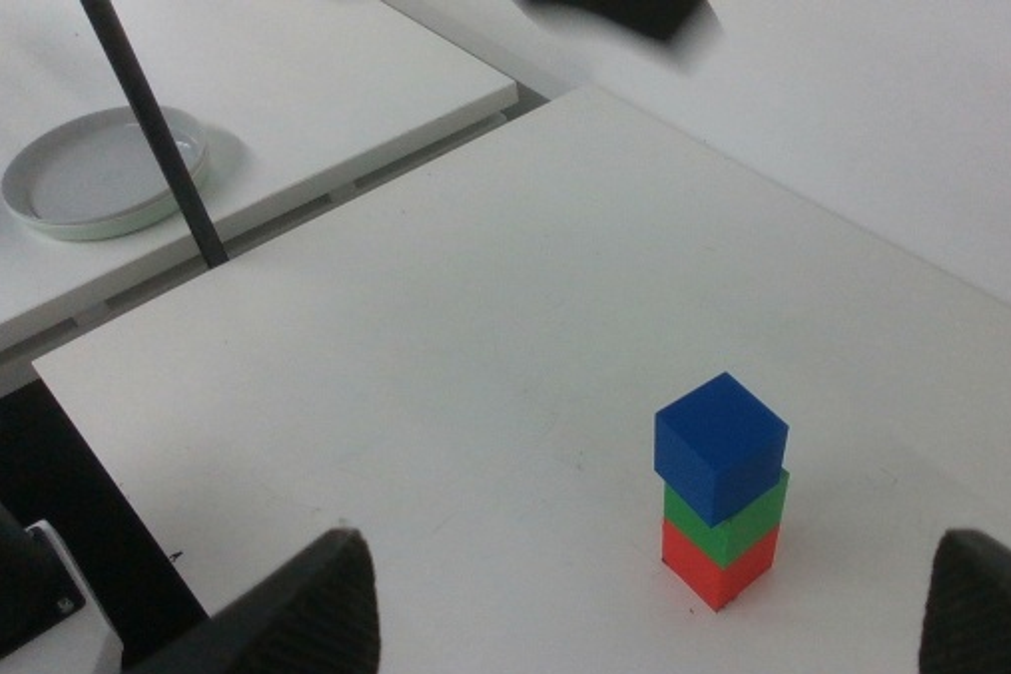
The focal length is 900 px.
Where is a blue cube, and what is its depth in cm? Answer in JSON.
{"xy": [718, 431], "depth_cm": 46.0}
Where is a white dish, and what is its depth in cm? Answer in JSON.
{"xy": [86, 188], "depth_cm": 83.3}
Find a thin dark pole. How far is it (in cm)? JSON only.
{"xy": [156, 140], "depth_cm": 64.4}
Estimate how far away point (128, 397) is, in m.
0.687
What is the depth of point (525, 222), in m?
0.808
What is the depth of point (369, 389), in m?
0.684
